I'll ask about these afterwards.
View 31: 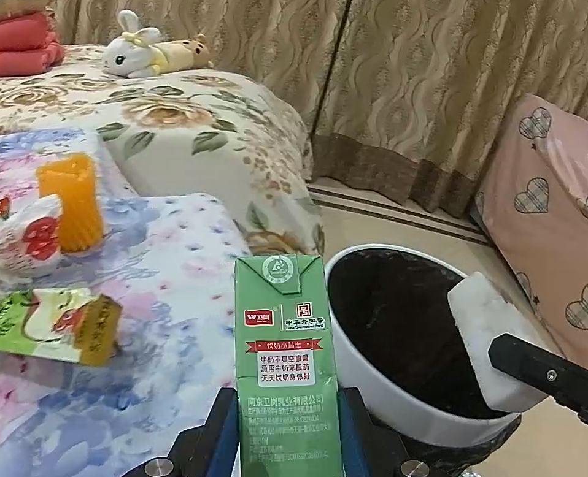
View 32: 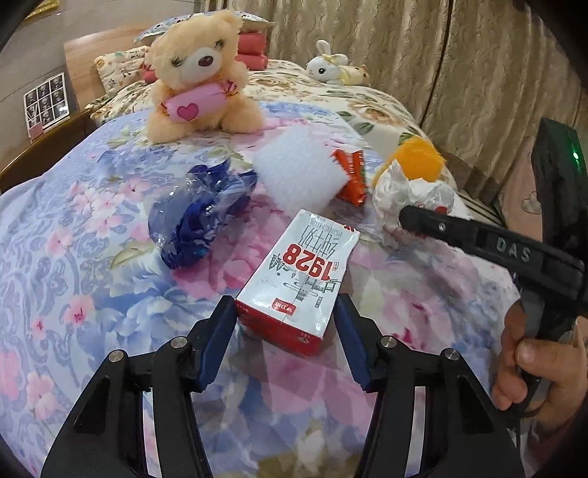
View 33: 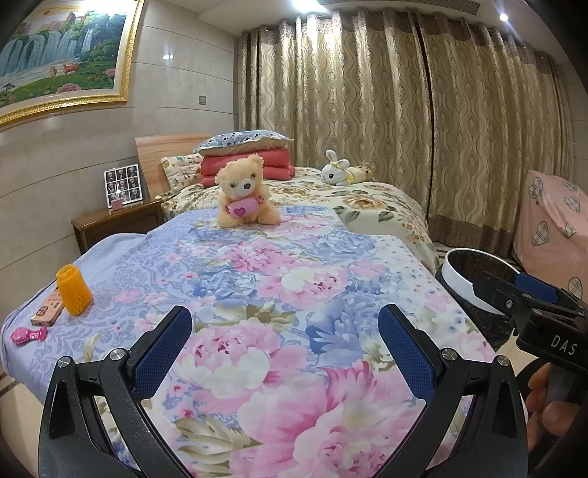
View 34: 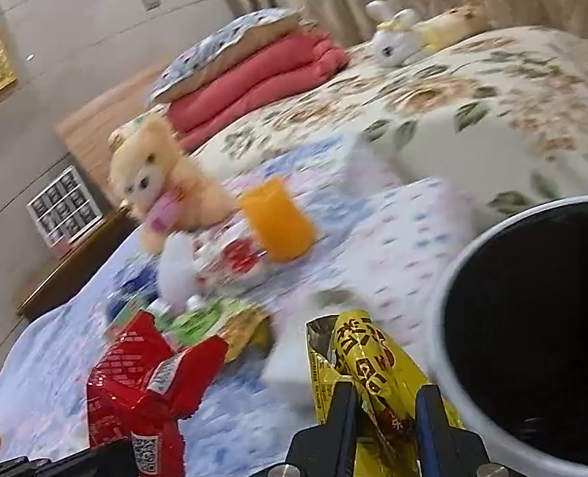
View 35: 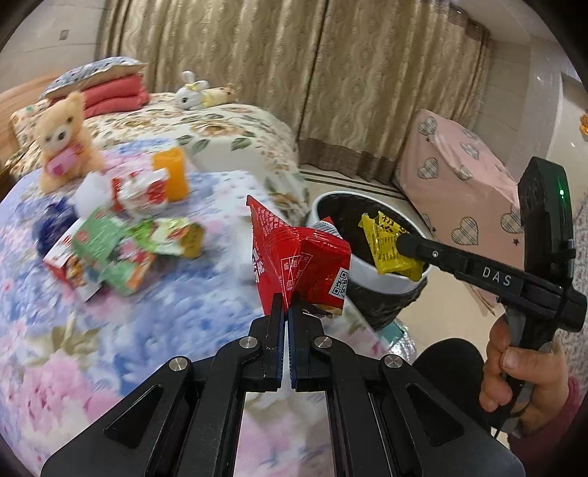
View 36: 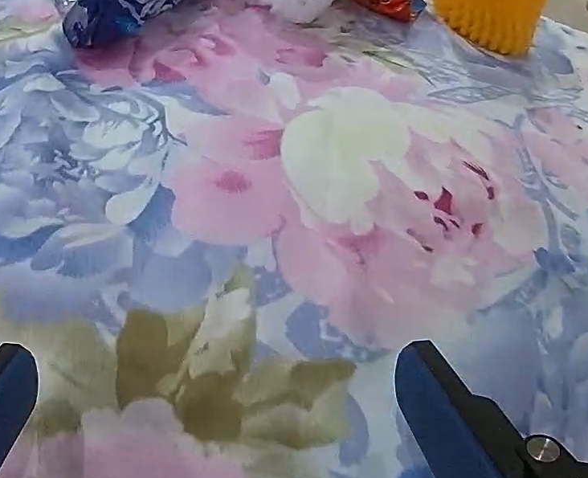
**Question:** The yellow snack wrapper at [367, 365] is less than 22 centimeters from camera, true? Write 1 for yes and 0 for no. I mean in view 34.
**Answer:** 1

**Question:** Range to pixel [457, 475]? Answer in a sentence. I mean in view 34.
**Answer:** The camera is separated from pixel [457, 475] by 6.9 centimeters.

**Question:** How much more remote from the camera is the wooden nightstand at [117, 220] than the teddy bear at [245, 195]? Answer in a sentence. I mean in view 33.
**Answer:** The difference in camera distance, the wooden nightstand at [117, 220] minus the teddy bear at [245, 195], is 36.5 centimeters.

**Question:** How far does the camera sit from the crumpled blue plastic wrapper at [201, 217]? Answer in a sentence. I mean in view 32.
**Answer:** The crumpled blue plastic wrapper at [201, 217] is at a depth of 13.3 centimeters.

